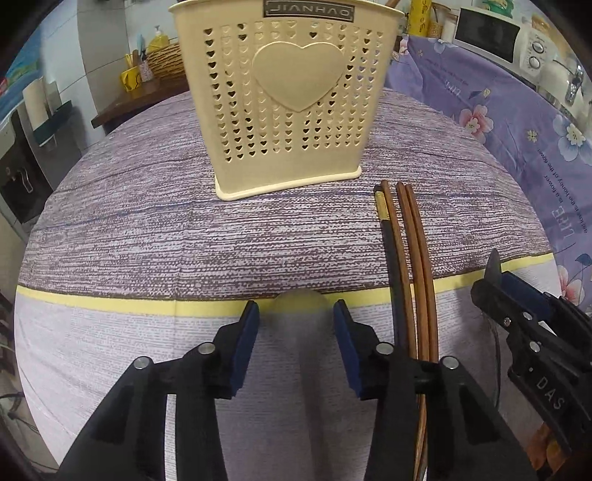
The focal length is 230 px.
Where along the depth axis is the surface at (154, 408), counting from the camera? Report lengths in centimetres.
The surface at (154, 408) is at a depth of 5.1 centimetres.
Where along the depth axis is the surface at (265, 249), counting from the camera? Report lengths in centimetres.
The surface at (265, 249) is at a depth of 15.1 centimetres.
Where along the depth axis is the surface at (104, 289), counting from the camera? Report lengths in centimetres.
The surface at (104, 289) is at a depth of 12.6 centimetres.
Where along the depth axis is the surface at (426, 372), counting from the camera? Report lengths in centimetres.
The surface at (426, 372) is at a depth of 6.7 centimetres.
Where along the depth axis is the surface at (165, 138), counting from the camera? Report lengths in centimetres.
The surface at (165, 138) is at a depth of 24.7 centimetres.
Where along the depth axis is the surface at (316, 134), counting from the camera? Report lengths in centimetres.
The surface at (316, 134) is at a depth of 15.1 centimetres.
